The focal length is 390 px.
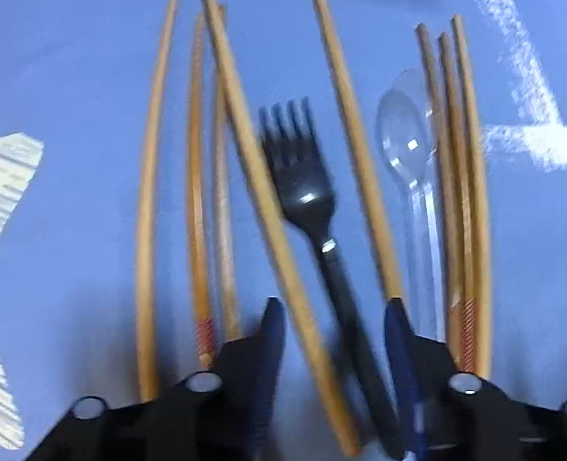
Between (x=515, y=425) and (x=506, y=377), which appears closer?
(x=515, y=425)

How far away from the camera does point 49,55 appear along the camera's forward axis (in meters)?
0.167

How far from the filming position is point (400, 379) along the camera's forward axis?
92 mm

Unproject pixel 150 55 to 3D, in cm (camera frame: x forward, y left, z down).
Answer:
(17.1, 6.9, -8.5)

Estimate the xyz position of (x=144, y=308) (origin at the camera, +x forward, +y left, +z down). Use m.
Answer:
(0.152, 0.058, 0.032)

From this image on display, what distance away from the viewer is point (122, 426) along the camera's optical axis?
2.85 inches

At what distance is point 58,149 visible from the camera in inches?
6.32

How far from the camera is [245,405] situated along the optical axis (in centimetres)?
7.9

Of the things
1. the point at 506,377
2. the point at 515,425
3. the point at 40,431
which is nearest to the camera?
the point at 515,425

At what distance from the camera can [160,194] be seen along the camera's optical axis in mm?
162

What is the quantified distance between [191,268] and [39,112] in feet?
0.375

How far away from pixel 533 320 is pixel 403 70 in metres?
0.150

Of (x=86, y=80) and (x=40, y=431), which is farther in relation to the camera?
(x=86, y=80)

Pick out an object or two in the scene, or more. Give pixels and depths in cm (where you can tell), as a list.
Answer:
- clear plastic spoon [409,155]
- black plastic fork [317,206]: 16.5 cm
- blue tablecloth [72,55]: 16.8 cm

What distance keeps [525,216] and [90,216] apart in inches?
8.49

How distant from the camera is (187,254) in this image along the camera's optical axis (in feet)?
0.523

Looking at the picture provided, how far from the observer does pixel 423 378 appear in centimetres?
8.2

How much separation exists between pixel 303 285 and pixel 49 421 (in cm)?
13.9
